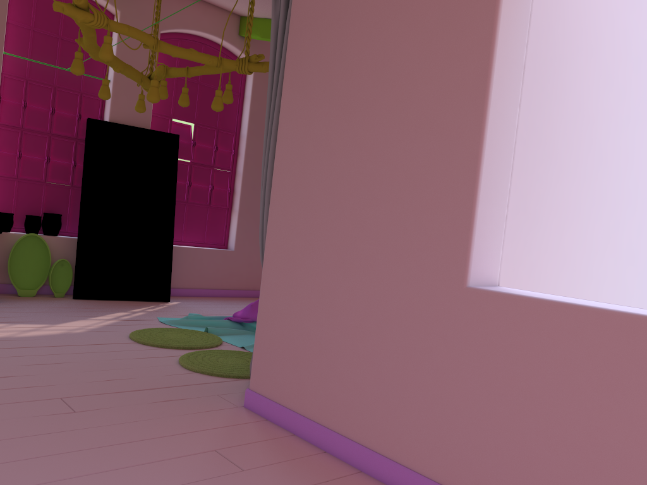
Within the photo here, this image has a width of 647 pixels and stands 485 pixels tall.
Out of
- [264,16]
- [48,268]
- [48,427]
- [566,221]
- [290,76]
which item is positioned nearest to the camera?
[48,427]

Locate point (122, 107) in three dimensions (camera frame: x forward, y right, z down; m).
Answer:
(7.16, -2.56, -1.81)

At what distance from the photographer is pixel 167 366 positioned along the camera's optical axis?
13.3ft

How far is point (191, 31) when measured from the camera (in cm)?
778

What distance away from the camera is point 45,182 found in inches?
269

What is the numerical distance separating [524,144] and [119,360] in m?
3.11

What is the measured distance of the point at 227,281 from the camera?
8.42m

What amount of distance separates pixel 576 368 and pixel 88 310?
17.4ft

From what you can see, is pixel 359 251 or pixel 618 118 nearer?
pixel 359 251

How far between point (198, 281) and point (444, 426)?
6255 millimetres

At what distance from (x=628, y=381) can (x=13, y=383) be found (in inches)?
126

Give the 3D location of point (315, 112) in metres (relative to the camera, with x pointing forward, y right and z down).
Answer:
(3.05, -0.04, -0.74)

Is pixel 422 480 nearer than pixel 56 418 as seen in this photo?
Yes

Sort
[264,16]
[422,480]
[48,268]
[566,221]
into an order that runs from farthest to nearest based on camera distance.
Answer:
[264,16] → [48,268] → [566,221] → [422,480]

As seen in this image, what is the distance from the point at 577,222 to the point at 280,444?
195 cm

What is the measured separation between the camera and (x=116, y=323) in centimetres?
547

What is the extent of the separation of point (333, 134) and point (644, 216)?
2.19 metres

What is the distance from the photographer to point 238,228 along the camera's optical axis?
8.47 m

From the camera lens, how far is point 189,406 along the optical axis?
3.23 metres

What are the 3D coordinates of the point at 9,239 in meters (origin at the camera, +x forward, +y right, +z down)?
(6.45, -3.61, -0.11)

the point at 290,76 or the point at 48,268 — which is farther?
the point at 48,268

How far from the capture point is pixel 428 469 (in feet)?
7.67

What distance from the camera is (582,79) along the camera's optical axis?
9.55 ft
